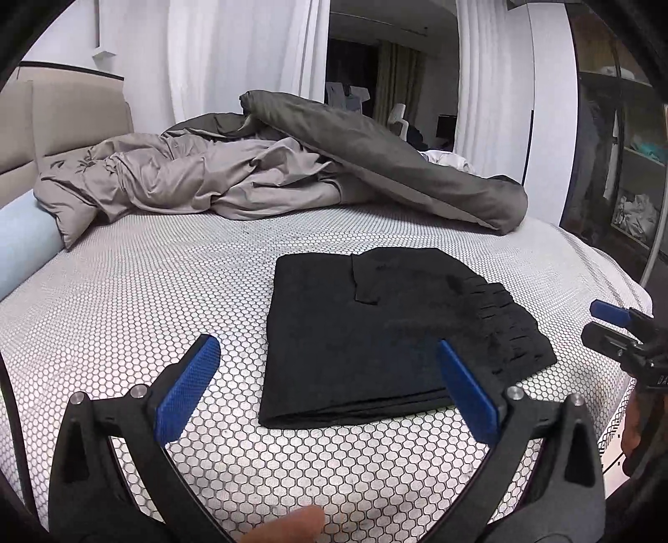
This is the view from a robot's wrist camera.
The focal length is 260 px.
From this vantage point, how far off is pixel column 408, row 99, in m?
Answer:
3.882 m
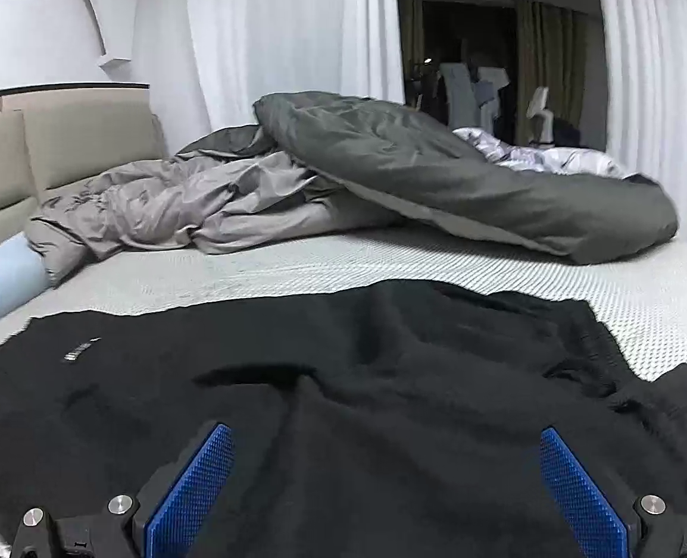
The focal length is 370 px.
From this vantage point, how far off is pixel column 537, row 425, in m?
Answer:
0.166 m
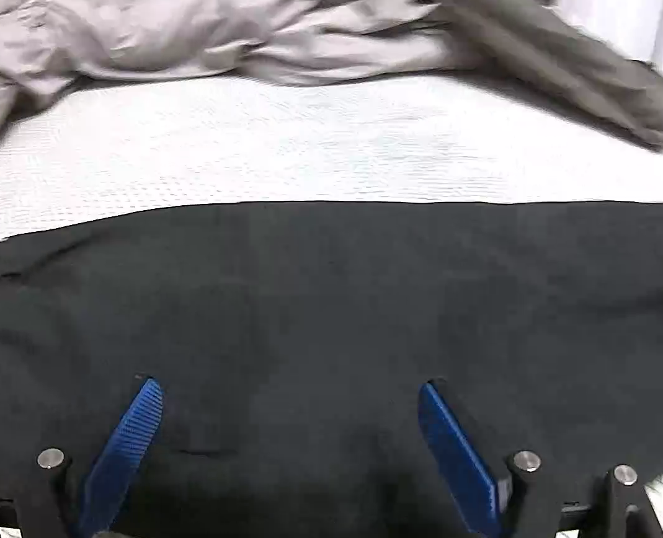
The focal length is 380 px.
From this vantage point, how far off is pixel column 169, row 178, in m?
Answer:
0.340 m
